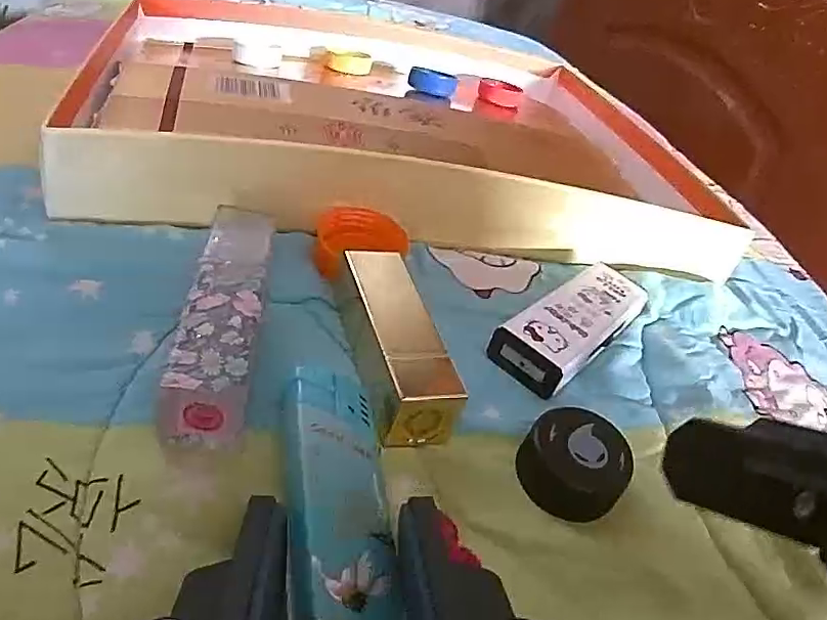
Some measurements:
i need the depth for the black round cap
(A) 14.5 centimetres (B) 22.4 centimetres
(A)
Which is nearer to us in this shot, the gold box located at (401, 345) or the shallow cardboard tray?
(A) the gold box (B) the shallow cardboard tray
(A)
Tell me how far into the scene the long teal box located at (336, 457) sits, measured from the camera.
(A) 6.4 centimetres (B) 13.3 centimetres (C) 3.1 centimetres (D) 27.9 centimetres
(B)
Is the floral box located at (218, 336) or the white cartoon-printed box located at (566, 329) the nearer one?
(A) the floral box (B) the white cartoon-printed box
(A)
